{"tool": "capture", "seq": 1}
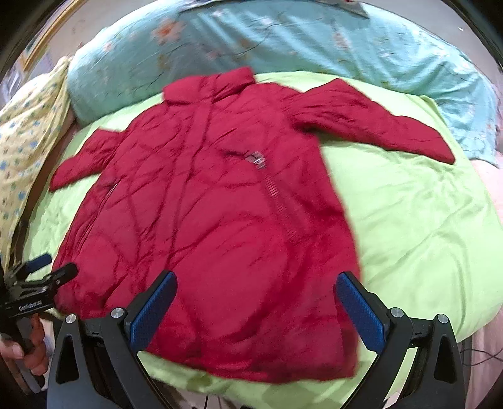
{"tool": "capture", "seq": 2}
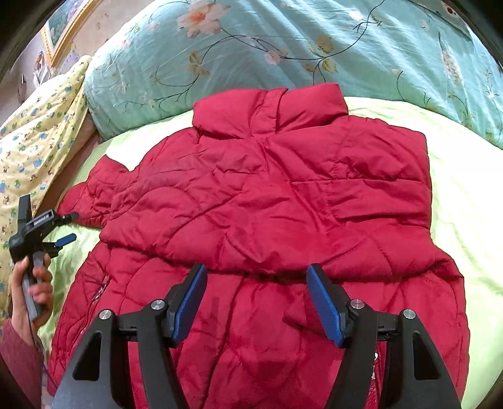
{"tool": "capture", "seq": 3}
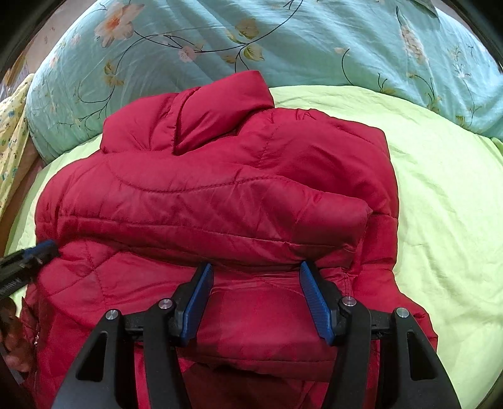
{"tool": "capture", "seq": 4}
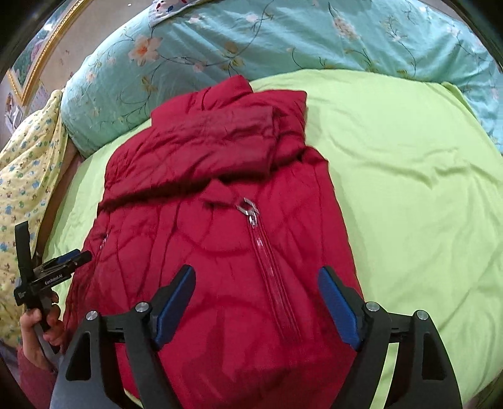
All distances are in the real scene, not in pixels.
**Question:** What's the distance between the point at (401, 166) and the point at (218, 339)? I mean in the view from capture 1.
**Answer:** My estimate is 397 millimetres.

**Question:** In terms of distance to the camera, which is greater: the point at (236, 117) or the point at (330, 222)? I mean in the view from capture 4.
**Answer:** It's the point at (236, 117).

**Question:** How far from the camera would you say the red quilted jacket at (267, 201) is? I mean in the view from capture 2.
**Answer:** It's roughly 184 millimetres from the lens.

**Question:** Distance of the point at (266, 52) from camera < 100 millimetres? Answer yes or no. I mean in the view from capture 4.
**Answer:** no

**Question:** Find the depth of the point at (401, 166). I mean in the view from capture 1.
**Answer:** The camera is 285 millimetres from the point at (401, 166).

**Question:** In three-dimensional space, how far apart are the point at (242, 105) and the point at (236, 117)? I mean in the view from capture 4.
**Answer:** I'd say 39 millimetres.

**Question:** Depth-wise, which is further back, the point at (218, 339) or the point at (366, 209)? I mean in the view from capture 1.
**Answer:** The point at (366, 209) is the more distant one.

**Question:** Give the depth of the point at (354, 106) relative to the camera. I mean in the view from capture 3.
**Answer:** The depth is 221 millimetres.

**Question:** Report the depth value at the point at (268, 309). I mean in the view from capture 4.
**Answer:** The point at (268, 309) sits about 155 millimetres away.

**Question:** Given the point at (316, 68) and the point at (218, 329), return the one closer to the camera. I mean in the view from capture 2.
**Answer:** Looks like the point at (218, 329).

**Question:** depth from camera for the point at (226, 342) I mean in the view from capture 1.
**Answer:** It's 143 millimetres away.

